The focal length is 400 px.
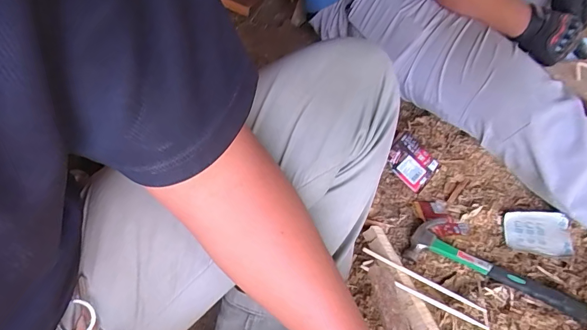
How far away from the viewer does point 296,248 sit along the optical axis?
1.008ft

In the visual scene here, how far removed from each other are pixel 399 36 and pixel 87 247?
2.015 ft

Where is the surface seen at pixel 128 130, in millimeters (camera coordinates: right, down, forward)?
(-92, -19, 217)

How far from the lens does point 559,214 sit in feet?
2.21

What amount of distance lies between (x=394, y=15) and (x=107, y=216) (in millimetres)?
619

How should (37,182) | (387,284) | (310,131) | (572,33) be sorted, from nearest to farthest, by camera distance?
(37,182) < (310,131) < (387,284) < (572,33)

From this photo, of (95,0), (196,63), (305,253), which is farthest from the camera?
(305,253)

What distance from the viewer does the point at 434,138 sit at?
0.83 m

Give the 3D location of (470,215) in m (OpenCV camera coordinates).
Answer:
(0.300, 0.086, 0.688)

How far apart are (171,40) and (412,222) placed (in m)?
0.58

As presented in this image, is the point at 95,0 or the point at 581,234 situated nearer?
the point at 95,0

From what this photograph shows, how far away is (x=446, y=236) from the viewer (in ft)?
2.20

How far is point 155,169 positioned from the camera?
0.25 meters

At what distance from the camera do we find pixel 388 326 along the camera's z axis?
424 mm

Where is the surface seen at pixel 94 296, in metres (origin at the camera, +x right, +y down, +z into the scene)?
(-0.173, 0.114, 0.335)

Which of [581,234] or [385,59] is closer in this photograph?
[385,59]

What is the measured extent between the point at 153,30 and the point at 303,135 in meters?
0.20

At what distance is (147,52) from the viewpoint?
0.634 feet

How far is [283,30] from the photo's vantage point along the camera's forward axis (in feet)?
3.77

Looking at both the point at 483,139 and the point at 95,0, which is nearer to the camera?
the point at 95,0

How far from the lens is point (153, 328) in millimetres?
358

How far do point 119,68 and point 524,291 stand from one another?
629mm

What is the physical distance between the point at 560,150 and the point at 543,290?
0.21 metres
